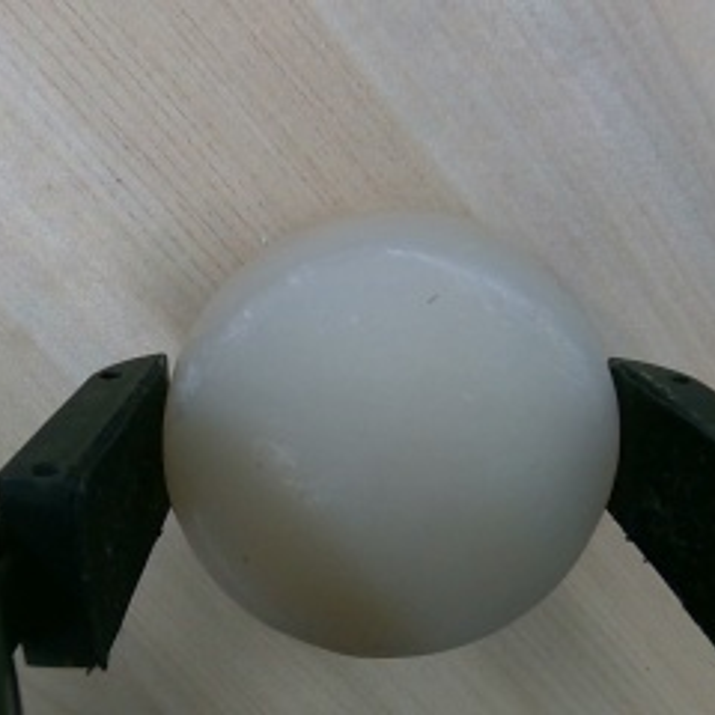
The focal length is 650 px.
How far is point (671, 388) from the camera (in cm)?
8.5
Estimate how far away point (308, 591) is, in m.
0.084
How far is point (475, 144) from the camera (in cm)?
12.2
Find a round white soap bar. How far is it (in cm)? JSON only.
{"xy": [391, 412], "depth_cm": 7.7}
